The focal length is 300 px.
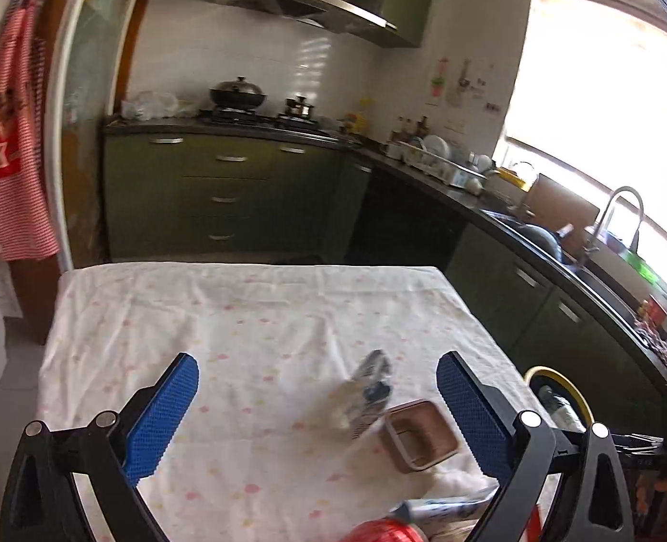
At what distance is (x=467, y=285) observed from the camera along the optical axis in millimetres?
1023

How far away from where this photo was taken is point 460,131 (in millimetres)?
1520

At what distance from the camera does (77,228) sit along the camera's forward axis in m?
0.756

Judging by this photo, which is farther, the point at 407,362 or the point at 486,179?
the point at 486,179

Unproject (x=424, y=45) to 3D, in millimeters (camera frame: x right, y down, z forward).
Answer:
(654, -1539, 1518)

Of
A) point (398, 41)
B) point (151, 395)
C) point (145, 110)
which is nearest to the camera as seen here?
point (151, 395)

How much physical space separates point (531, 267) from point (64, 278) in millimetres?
1116

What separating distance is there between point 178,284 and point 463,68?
1962 millimetres

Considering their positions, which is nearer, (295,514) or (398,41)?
(295,514)

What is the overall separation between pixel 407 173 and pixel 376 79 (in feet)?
4.050

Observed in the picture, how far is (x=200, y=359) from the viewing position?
27.1cm

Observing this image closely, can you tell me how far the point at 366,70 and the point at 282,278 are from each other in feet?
7.063

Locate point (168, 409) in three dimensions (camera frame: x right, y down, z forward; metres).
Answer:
(-0.052, 0.045, 0.077)

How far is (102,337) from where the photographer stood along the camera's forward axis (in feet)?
0.784

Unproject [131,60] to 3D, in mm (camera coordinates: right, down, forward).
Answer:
(-1153, -1262, 1087)

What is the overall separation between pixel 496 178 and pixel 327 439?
5.216 feet

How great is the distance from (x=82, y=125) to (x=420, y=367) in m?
1.239

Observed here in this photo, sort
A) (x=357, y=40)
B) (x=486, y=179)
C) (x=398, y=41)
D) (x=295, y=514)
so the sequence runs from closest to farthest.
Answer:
1. (x=295, y=514)
2. (x=486, y=179)
3. (x=398, y=41)
4. (x=357, y=40)

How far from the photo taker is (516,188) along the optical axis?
127.7 centimetres

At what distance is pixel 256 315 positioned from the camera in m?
0.354

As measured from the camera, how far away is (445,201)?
107.7cm

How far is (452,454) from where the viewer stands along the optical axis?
0.226 meters
